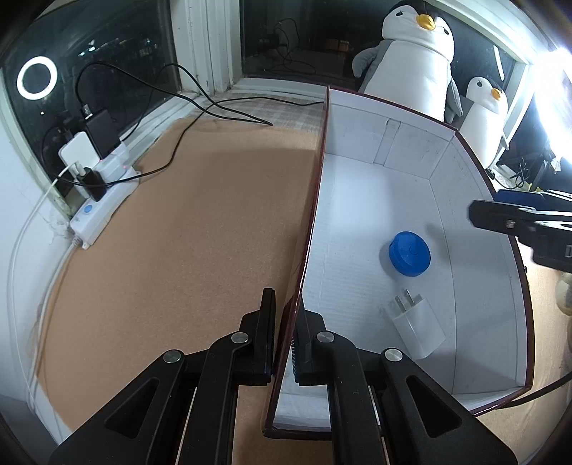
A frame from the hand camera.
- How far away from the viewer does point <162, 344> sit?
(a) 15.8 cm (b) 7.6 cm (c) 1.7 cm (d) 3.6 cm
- a
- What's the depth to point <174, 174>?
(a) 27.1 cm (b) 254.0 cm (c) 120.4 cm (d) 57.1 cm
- a
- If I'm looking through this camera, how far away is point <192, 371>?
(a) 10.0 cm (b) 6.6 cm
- b
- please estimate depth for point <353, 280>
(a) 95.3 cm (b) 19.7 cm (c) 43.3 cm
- b
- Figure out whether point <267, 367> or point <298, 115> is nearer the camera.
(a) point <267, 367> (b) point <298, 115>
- a
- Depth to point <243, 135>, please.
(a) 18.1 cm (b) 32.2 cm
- b
